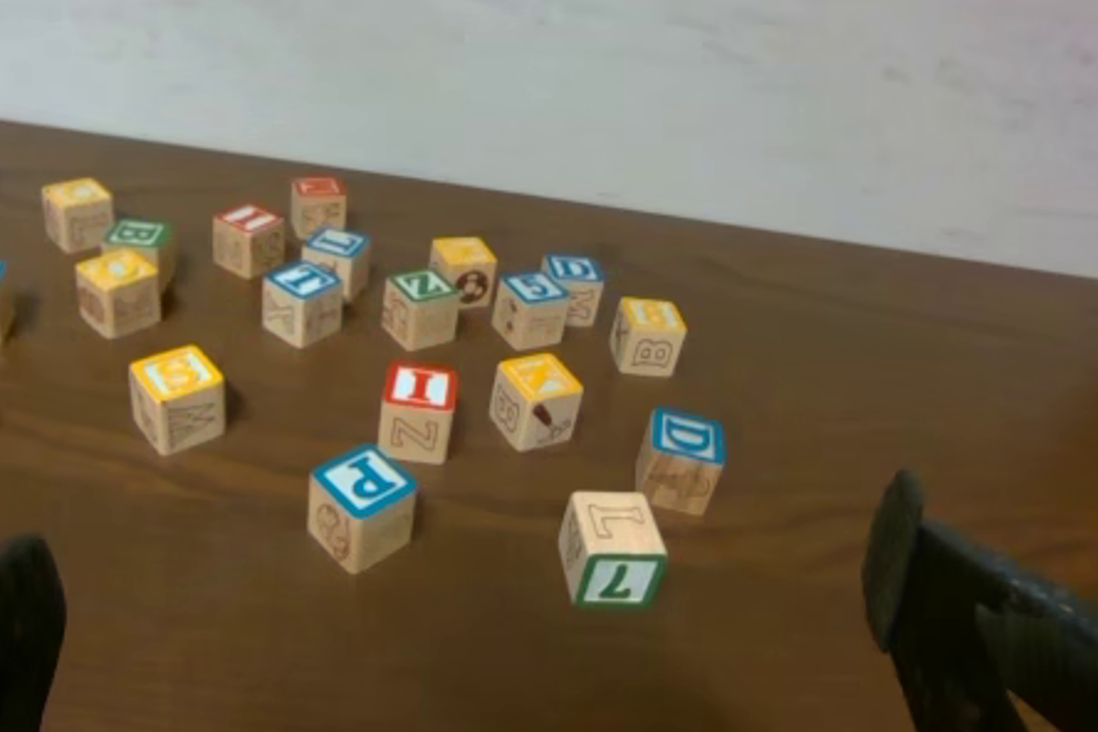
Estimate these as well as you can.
Operator: Which way must the wooden cube seen at (x=609, y=542) move to reach the block seen at (x=362, y=488), left or right?
Robot: left
Operator: Is the width of the block seen at (x=362, y=488) smaller than 9 cm? Yes or no?
Robot: yes
